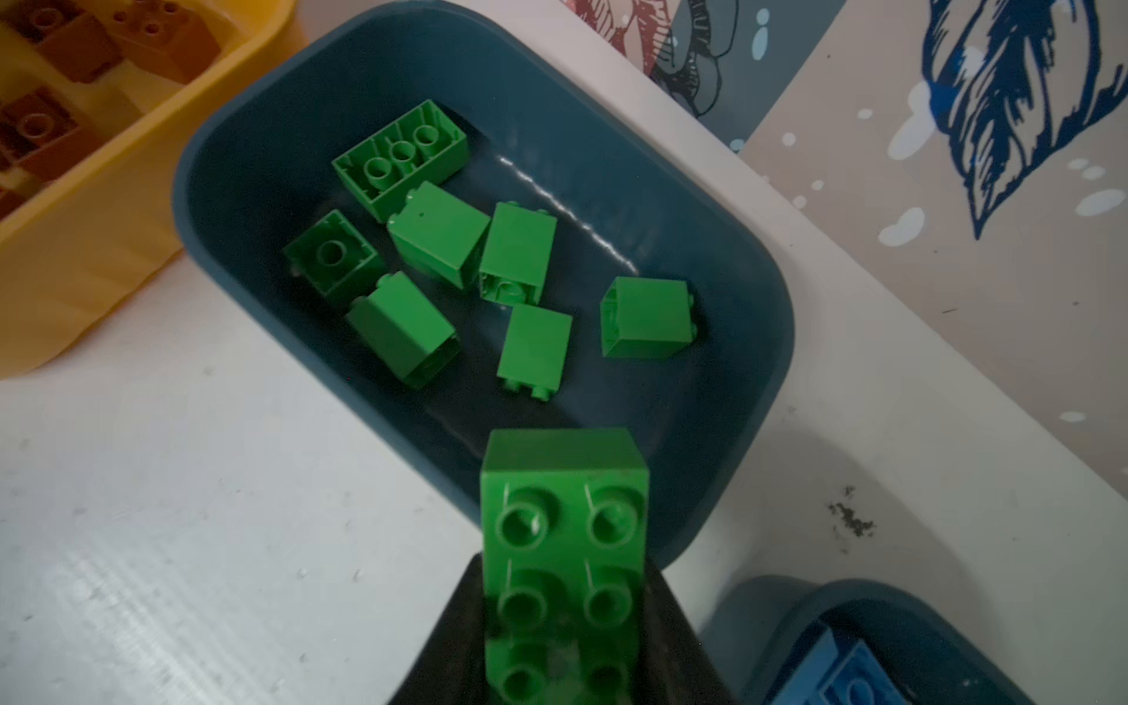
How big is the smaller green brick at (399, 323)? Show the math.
True span ~ 4.7 cm
Opposite edges: (371, 293), (441, 369)
Span in pixels = sqrt((441 - 371)**2 + (369 - 293)**2) = 103 px
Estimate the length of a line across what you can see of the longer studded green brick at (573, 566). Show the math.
True span ~ 3.0 cm
Opposite edges: (482, 567), (642, 566)
Span in pixels = sqrt((642 - 482)**2 + (567 - 566)**2) = 160 px
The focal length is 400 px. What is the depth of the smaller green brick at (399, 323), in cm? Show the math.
Distance from the camera = focal length * true span / span in pixels = 400 * 4.7 / 103 = 18.3 cm
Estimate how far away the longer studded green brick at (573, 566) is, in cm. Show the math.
Distance from the camera = focal length * true span / span in pixels = 400 * 3.0 / 160 = 7.5 cm
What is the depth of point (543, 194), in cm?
24.2
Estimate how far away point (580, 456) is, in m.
0.08
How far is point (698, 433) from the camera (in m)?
0.19
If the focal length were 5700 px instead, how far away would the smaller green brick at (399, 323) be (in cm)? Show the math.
Distance from the camera = focal length * true span / span in pixels = 5700 * 4.7 / 103 = 260.1 cm
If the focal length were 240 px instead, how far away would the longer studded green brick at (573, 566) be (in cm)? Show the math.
Distance from the camera = focal length * true span / span in pixels = 240 * 3.0 / 160 = 4.5 cm
